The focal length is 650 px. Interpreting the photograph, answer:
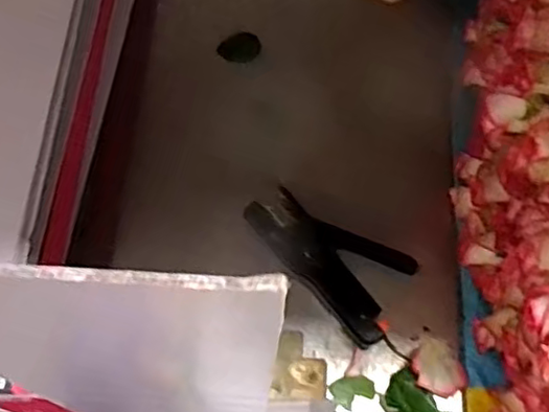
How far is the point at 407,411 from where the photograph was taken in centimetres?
56.9

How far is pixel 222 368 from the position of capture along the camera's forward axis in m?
0.566

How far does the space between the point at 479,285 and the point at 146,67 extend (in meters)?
0.513

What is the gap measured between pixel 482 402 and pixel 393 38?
1.497 feet

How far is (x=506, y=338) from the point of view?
57.3 centimetres

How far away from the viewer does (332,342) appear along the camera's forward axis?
0.630 meters

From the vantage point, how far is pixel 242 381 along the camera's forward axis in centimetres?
56.5

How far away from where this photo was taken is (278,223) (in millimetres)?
644

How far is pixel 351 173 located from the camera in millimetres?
816

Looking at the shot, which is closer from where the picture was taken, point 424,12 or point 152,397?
point 152,397

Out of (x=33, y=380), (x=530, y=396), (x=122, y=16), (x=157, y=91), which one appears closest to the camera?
(x=530, y=396)

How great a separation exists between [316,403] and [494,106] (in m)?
0.292

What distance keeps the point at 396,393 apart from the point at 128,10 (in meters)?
0.517

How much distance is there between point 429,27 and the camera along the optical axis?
822 millimetres

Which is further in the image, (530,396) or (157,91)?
(157,91)

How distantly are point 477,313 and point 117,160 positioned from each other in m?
0.490

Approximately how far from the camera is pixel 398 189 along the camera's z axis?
790mm

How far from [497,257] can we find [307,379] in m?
0.201

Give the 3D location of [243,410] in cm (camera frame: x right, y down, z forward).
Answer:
(-2.7, 17.5, 56.2)

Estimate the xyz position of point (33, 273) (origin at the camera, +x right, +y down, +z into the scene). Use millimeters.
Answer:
(-56, 16, 153)

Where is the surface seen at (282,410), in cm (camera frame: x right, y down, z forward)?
(0.7, 17.6, 56.5)

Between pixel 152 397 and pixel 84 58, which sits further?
pixel 84 58

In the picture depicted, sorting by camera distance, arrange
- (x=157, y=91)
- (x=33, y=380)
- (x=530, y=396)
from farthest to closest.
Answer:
(x=157, y=91) > (x=33, y=380) > (x=530, y=396)
